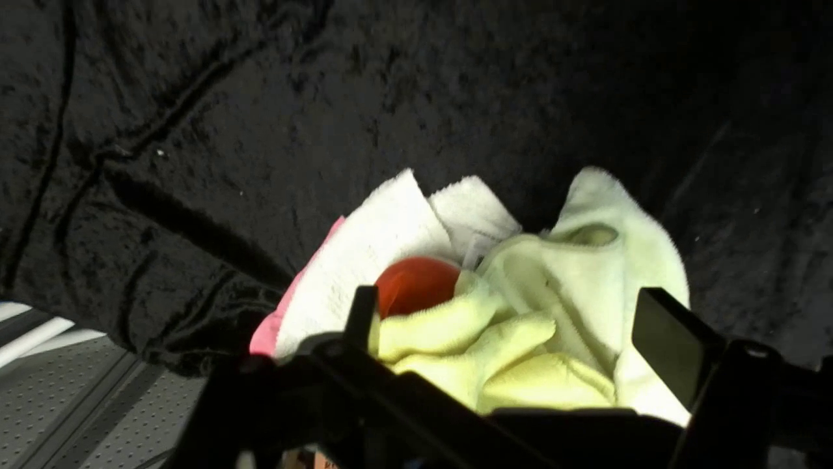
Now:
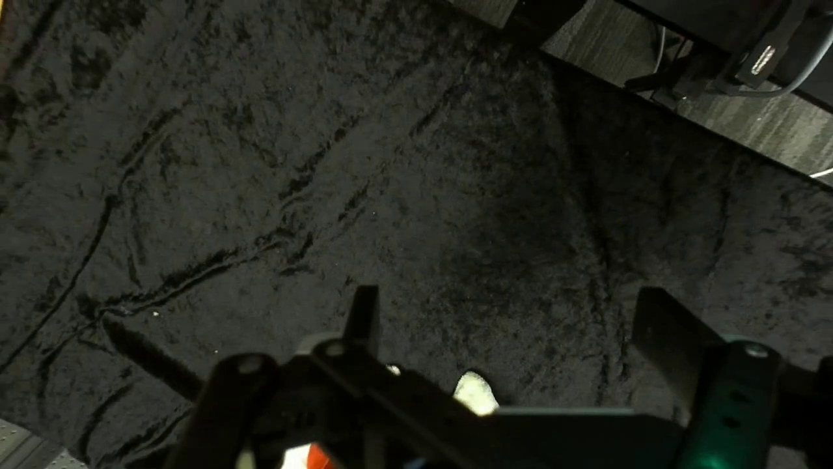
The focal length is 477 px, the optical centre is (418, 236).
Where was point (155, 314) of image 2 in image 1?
[159, 153]
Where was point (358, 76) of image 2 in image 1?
out of view
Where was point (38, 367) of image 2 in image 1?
[52, 241]
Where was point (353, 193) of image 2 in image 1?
out of view
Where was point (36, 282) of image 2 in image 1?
[22, 134]
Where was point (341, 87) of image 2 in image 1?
out of view
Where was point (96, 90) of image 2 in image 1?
out of view
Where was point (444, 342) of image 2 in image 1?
[544, 128]
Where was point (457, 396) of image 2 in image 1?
[571, 206]
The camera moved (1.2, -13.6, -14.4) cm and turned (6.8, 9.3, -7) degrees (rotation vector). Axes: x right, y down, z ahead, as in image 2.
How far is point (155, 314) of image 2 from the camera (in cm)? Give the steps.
In image 1: (159, 153)
Lens distortion: small
Corrected for the turn = (159, 153) rotated by (-6.8, -9.3, 7) degrees = (65, 166)
Shift in y = 166 − 314 = -148 px
Pixels from centre = 166 − 236 = -70 px
Depth = (focal length × move down − pixels from centre × move ahead) ÷ shift = (477 × (-13.6) − (-70) × (-14.4)) ÷ (-148) = (-6487.2 − 1008) ÷ (-148) = -7495.2 ÷ (-148) = 50.6 cm
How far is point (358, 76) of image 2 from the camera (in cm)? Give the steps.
In image 1: out of view, so can't triangulate
Depth by eye ≈ 43.6 cm
